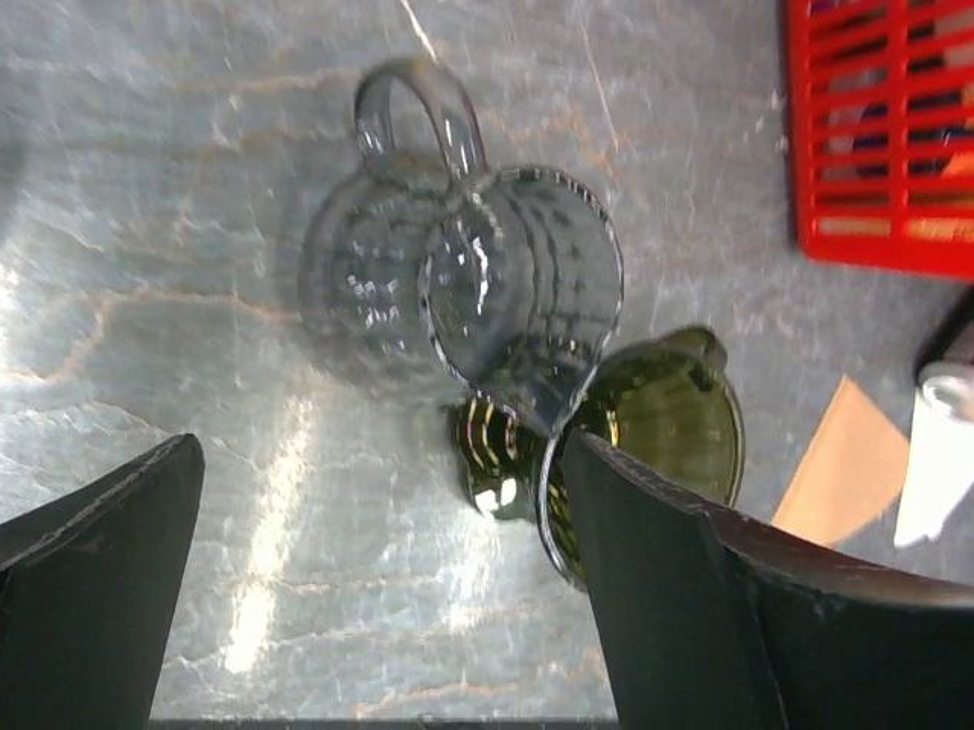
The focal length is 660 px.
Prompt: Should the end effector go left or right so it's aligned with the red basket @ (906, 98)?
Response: right

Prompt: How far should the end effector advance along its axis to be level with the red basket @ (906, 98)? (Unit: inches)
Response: approx. 8.3 in

